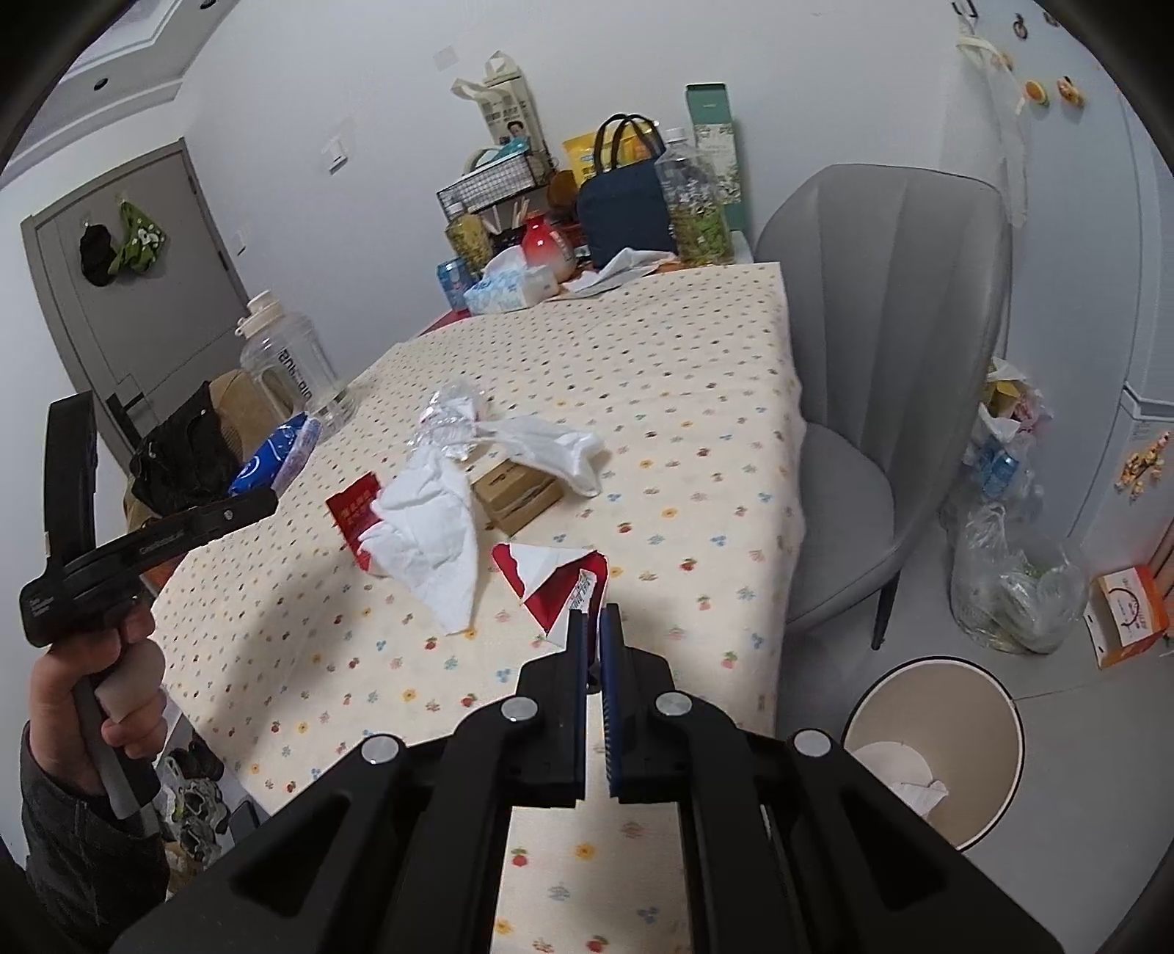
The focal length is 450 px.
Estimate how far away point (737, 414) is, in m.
0.298
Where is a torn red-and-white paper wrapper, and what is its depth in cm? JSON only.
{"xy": [555, 579], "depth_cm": 16.0}
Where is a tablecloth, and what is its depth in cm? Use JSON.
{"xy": [660, 382], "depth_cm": 36.1}
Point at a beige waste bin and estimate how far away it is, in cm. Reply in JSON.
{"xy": [932, 748], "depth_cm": 43.2}
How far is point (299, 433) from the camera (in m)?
0.244
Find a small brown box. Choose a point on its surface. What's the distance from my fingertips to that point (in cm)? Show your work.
Where the fingertips would meet: at (590, 627), depth ≈ 12.9 cm
Small brown box: at (513, 487), depth ≈ 26.0 cm
Ahead = object depth - fingertip depth = 26.0 - 12.9 = 13.1 cm
Right of the fingertips ≈ -4.4 cm
Down from the fingertips ≈ -4.5 cm
Distance = √(ahead² + right² + down²) = √(13.1² + (-4.4)² + (-4.5)²) = 14.5 cm
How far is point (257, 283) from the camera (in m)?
1.346
